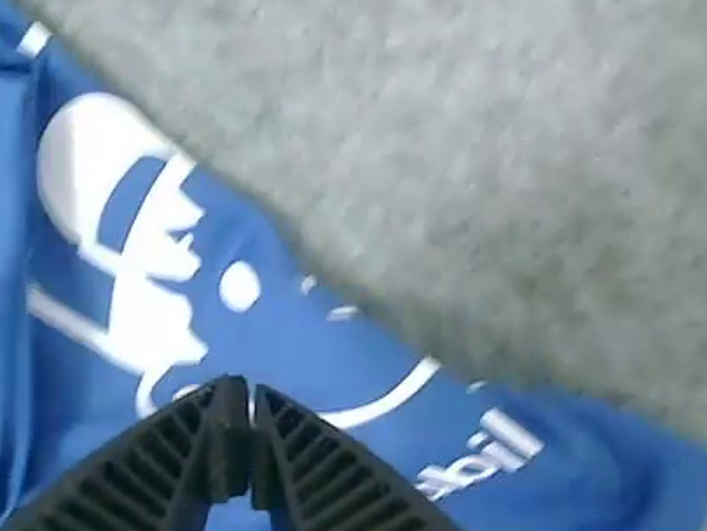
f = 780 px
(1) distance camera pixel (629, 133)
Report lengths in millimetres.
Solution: About 224 millimetres
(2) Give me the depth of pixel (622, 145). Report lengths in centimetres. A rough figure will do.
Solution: About 22 centimetres
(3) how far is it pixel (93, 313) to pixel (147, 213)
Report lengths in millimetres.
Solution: About 31 millimetres
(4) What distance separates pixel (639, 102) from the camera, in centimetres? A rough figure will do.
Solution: About 22 centimetres
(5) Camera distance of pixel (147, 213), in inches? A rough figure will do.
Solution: About 8 inches
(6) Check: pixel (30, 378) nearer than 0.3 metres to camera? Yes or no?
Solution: Yes
